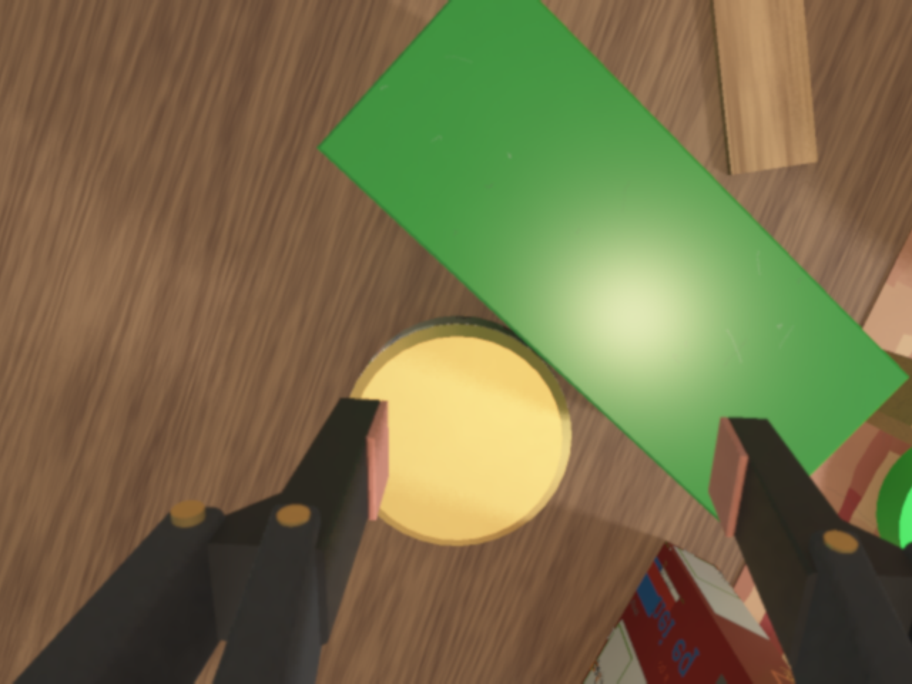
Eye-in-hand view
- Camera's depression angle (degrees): 81°
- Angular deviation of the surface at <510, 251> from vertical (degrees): 90°
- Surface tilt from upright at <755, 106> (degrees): 90°
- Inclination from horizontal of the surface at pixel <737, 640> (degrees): 90°
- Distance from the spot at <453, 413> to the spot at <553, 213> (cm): 11 cm
